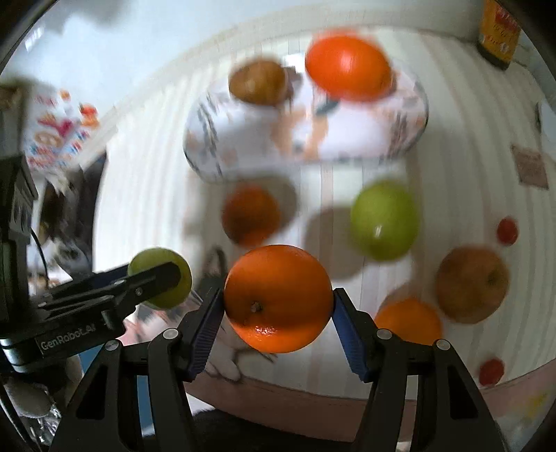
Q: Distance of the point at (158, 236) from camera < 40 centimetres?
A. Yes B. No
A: A.
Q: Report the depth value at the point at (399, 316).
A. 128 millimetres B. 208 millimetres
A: A.
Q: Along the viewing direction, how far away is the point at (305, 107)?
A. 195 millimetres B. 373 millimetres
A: A.
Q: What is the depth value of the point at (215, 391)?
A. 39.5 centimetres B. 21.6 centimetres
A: B.
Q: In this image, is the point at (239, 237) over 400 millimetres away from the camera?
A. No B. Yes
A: A.
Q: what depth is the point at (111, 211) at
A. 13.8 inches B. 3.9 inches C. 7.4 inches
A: A.
